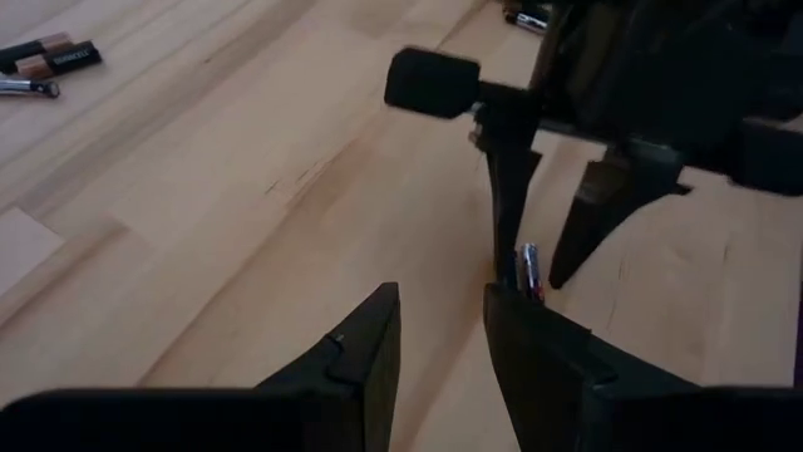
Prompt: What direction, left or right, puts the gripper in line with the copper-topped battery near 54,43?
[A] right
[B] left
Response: B

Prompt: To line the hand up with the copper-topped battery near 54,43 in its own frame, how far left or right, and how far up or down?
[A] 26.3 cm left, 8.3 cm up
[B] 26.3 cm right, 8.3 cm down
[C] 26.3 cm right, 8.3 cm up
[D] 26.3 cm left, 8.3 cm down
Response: A

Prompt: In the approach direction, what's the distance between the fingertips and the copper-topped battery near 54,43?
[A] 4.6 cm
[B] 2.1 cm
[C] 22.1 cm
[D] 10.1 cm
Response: C

